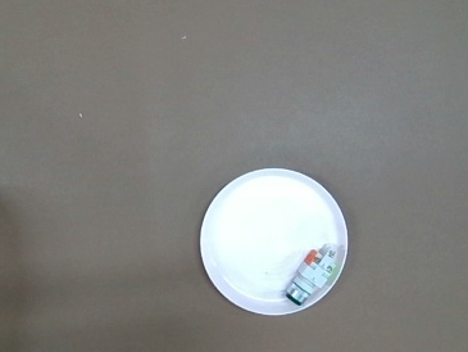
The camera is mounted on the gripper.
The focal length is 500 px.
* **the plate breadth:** 7.2 inches
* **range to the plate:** 25.0 inches
